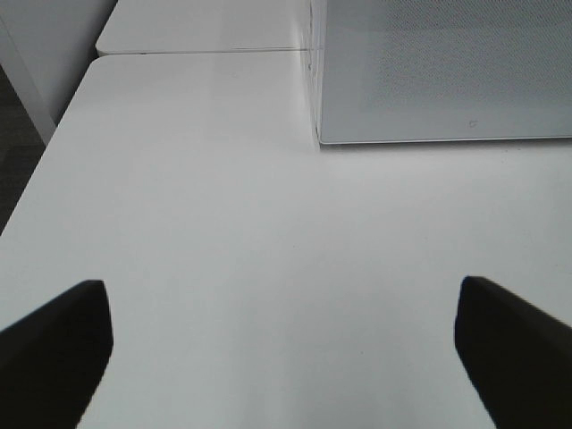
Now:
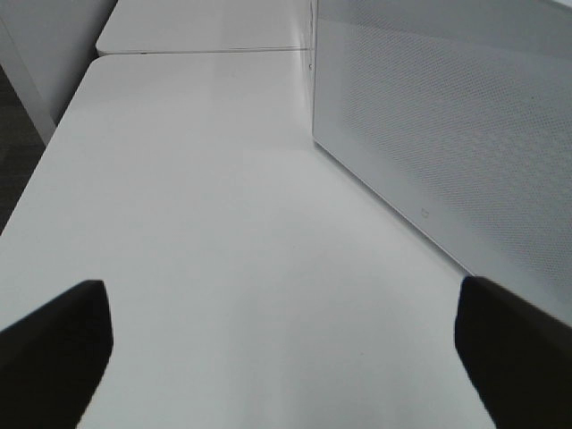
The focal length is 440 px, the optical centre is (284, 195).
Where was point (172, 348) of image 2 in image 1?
[172, 349]
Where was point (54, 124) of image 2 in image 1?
[54, 124]
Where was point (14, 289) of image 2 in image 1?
[13, 289]
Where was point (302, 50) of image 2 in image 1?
[302, 50]
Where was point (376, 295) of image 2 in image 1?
[376, 296]
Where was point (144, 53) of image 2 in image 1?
[144, 53]
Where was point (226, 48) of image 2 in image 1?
[226, 48]
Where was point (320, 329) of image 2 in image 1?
[320, 330]
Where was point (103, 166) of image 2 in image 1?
[102, 166]
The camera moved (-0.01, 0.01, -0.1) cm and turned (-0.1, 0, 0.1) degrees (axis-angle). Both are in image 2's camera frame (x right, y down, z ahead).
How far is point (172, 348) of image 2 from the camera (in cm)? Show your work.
Same point in image 1: (172, 349)
Lens distortion: small
Without the rotation = (172, 349) rotated by (0.1, 0, -0.1) degrees = (172, 348)
Shift in x = 172 - 172 = 0 px, too small to triangulate
Depth by eye ≈ 33.3 cm
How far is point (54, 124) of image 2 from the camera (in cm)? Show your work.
Same point in image 1: (54, 124)
Lens distortion: small
Without the rotation = (54, 124) rotated by (0.1, 0, -0.1) degrees = (54, 124)
Shift in x = 54 - 54 = 0 px, too small to triangulate
Depth by eye ≈ 58.2 cm
